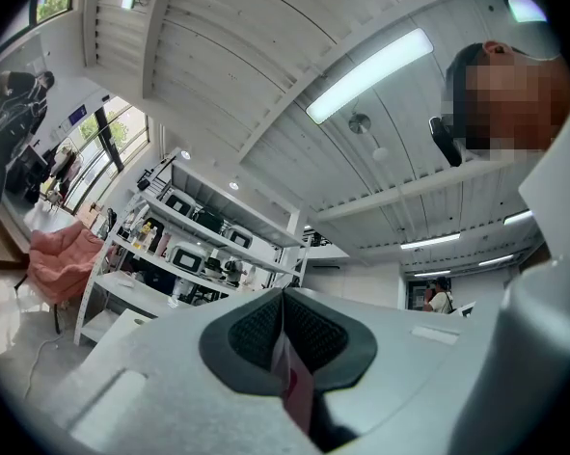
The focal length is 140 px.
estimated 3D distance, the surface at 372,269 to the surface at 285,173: 456 centimetres.
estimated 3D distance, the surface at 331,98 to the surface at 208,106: 168 centimetres.
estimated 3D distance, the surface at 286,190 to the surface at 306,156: 84 centimetres.
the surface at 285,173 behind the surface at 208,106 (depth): 90 centimetres.
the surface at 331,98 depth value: 95 centimetres.
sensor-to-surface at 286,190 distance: 271 centimetres.
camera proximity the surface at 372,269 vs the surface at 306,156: The surface at 306,156.
